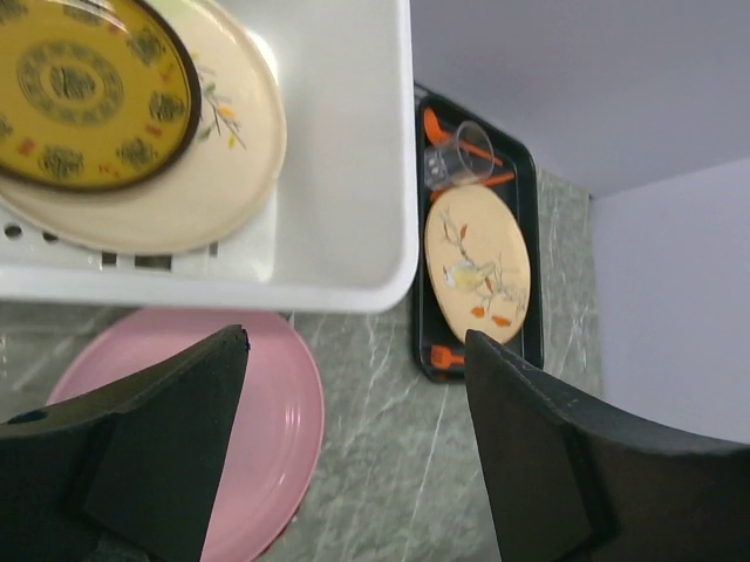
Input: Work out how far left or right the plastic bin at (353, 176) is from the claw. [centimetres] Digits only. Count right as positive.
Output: -1.0
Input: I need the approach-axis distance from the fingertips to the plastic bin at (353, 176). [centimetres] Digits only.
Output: 17.8
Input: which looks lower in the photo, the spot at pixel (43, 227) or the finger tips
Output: the finger tips
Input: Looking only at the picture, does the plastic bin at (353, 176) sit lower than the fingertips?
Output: no
